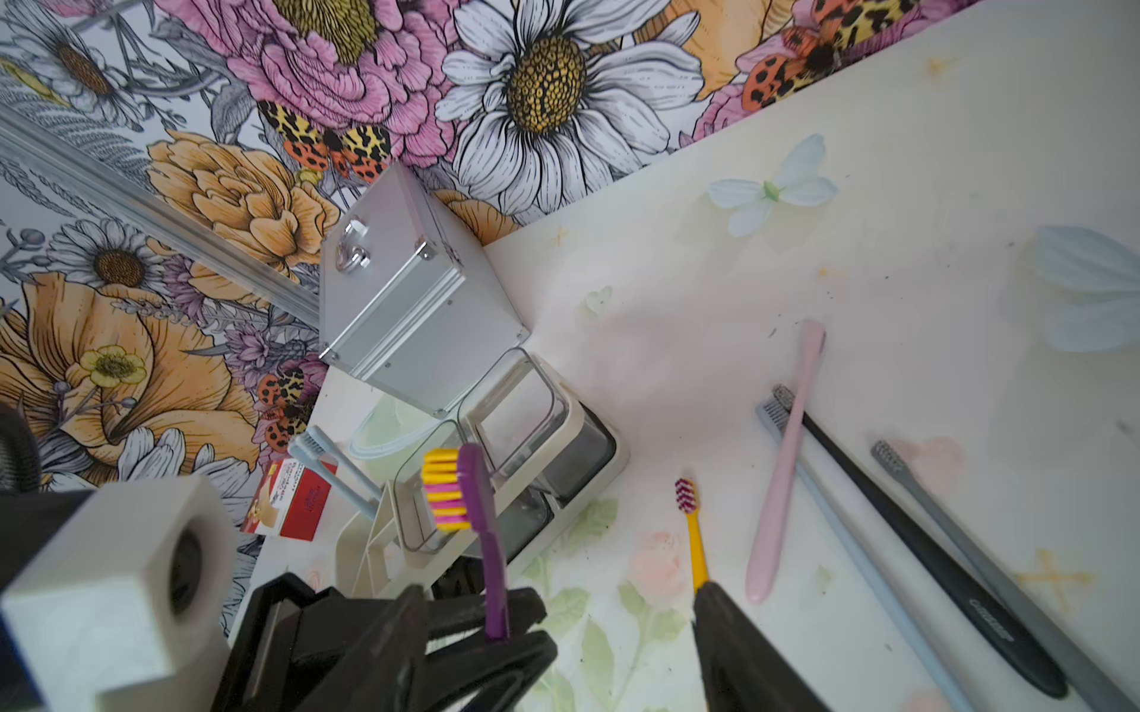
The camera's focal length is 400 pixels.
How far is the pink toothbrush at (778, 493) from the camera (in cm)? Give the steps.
True span ≈ 19.5 cm
Opposite edges: (754, 602), (818, 322)
Apparent span = √((818 − 754)² + (602 − 322)²) = 287 px
Depth = focal length × true span / apparent span = 400 × 19.5 / 287 = 27.2 cm
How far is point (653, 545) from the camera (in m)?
0.304
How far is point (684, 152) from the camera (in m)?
0.468
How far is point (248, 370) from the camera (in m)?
0.715
